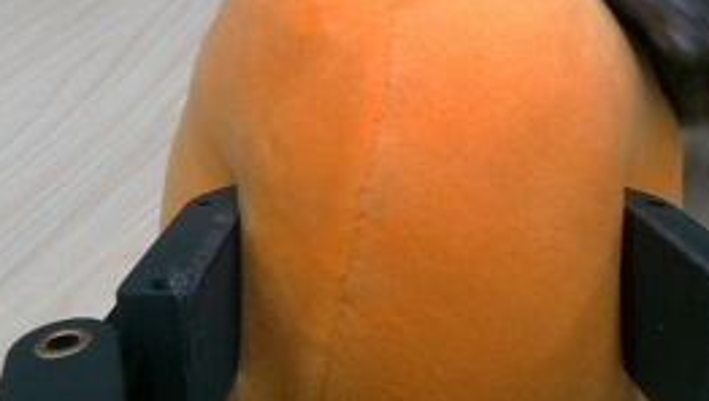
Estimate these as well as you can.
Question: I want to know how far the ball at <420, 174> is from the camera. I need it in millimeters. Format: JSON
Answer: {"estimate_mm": 73}

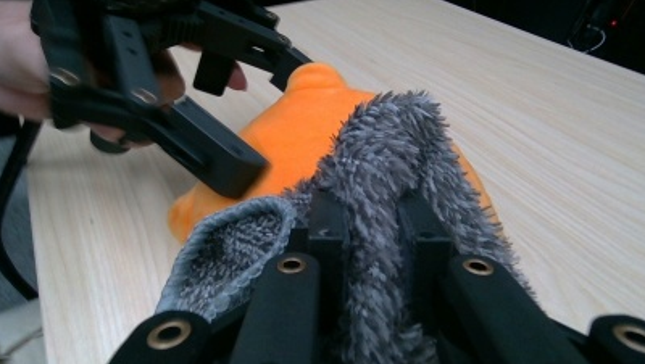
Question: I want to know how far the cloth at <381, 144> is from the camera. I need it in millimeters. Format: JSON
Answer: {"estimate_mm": 91}

